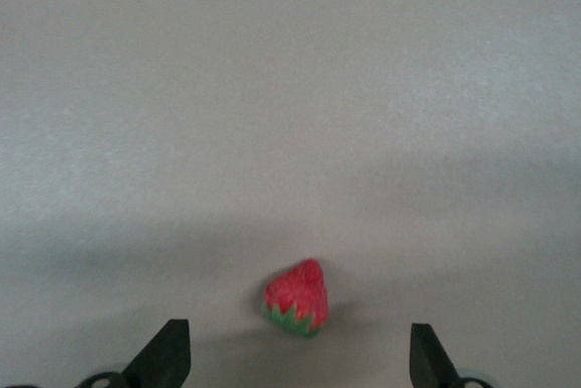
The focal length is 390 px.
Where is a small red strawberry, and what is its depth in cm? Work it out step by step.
Location: (296, 304)
Edges: (283, 274), (318, 330)
Size in the image = sqrt((318 - 283)^2 + (330 - 274)^2) = 66 px
Physical size ≈ 3.1 cm
Distance = focal length * physical size / size in the image = 390 * 3.1 / 66 = 18.3 cm
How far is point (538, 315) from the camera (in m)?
0.207
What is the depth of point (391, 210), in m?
0.199
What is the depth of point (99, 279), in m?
0.194
